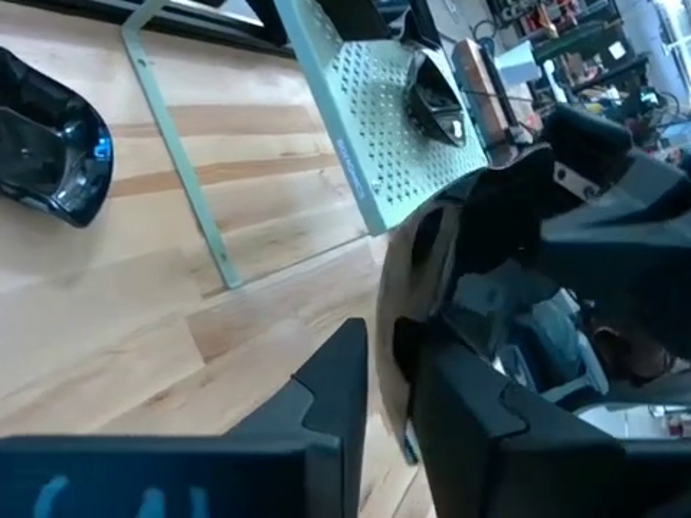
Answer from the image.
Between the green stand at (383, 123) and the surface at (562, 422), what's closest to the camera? Looks like the surface at (562, 422).
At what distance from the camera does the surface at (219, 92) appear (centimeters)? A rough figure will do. Close to 44 cm.
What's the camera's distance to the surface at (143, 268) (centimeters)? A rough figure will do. About 32 cm from the camera.
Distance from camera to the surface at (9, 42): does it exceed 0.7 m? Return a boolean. False
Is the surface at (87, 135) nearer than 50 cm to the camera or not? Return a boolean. True
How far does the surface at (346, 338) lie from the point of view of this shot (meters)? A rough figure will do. Roughly 0.09 m from the viewpoint.
